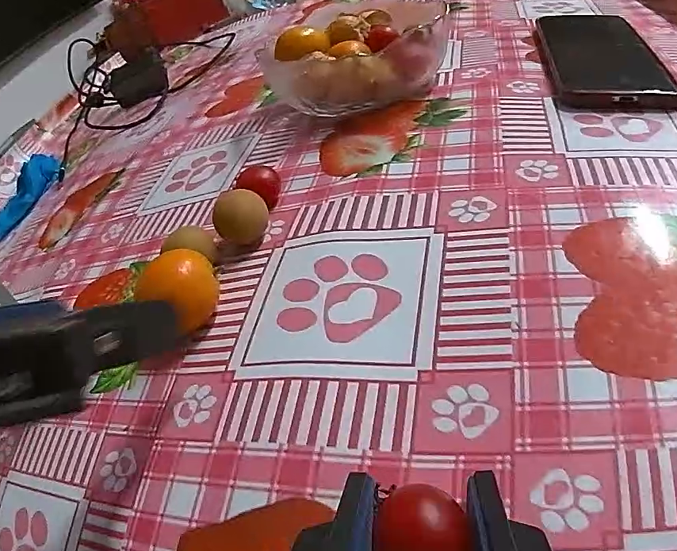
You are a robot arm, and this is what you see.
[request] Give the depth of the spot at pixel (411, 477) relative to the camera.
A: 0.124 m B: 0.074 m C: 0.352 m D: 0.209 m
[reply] A
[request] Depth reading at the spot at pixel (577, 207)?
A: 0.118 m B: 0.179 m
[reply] B
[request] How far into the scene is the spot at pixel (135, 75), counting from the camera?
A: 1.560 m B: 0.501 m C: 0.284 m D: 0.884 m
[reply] B
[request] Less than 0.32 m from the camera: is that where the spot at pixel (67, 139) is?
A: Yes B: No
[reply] B
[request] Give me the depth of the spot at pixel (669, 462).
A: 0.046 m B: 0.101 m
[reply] B
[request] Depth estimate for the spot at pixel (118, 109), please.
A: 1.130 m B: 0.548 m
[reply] B
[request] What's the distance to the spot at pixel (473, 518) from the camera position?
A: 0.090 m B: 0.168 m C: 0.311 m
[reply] A
